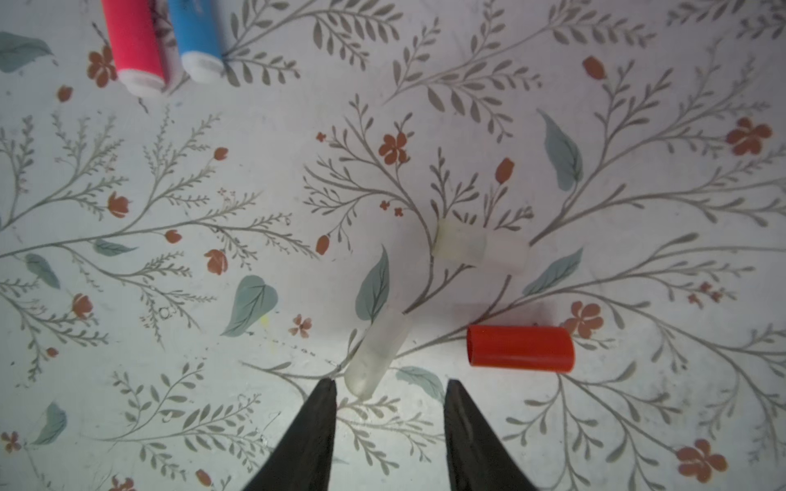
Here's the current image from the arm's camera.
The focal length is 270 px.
Would translating the blue marker pen near (197, 38) in the image's +x direction increase its horizontal distance from the gripper? (Y/N) N
On screen, relative to the short red tube cap near (521, 348), is the pink marker pen near (134, 42) up or down? up
Direction in the image for moving the blue marker pen near (197, 38) to the short red tube cap near (521, 348)? Answer up or down. down
Left or right: which way does the short red tube cap near (521, 348) travel to reach the pink marker pen near (134, 42) in this shot? left
